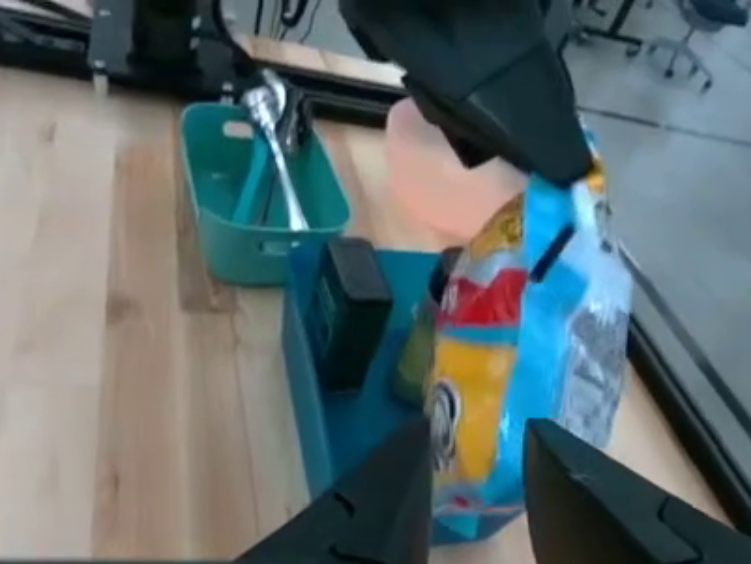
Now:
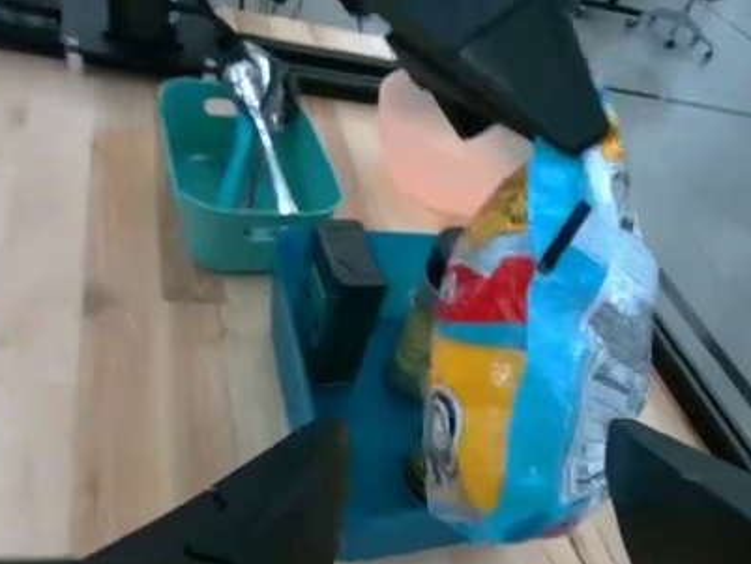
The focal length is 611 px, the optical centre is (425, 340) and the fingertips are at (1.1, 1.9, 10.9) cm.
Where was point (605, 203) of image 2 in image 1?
[589, 227]
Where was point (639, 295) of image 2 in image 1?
[617, 305]
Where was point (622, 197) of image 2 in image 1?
[604, 224]
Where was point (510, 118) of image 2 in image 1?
[507, 154]
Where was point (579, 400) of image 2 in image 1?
[562, 389]
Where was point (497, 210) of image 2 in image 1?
[495, 230]
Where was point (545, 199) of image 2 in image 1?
[538, 222]
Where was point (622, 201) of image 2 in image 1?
[603, 227]
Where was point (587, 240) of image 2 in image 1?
[571, 257]
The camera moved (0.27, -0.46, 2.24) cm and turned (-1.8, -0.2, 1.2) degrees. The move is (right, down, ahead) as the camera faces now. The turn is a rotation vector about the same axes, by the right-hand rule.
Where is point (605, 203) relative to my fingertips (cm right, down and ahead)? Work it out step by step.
In image 1: (589, 227)
Lens distortion: small, but the parallax is too slight for a reliable depth
Depth: about 12.6 cm
Right of the camera = (x - centre x) * depth / focal length = (605 - 425) * 12.6 / 611 = 3.7 cm
Down from the camera = (y - centre y) * depth / focal length = (203 - 340) * 12.6 / 611 = -2.8 cm
From the fingertips = (right, down, depth) - fingertips = (3.7, -2.8, 12.6) - (1.1, 1.9, 10.9) = (2.6, -4.7, 1.7) cm
Between the fingers? no
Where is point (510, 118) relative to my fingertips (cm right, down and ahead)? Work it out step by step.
In image 1: (507, 154)
Lens distortion: small
With the camera's turn undone = (507, 154) rotated by (1.8, 0.2, -1.2) degrees = (506, 131)
Parallax in y = 131 - 118 = 13 px
Pixels from centre = 131 - 340 = -209 px
Depth = (focal length * move down - pixels from centre * move ahead) / parallax = (611 * (-0.46) - (-209) * 2.24) / 13 = (-281.06 - (-468.16)) / 13 = 187.1 / 13 = 14.4 cm
Right of the camera = (x - centre x) * depth / focal length = (510 - 425) * 14.4 / 611 = 2.0 cm
Down from the camera = (y - centre y) * depth / focal length = (118 - 340) * 14.4 / 611 = -5.2 cm
From the fingertips = (right, down, depth) - fingertips = (2.0, -5.2, 14.4) - (1.1, 1.9, 10.9) = (0.9, -7.1, 3.5) cm
Between the fingers? no
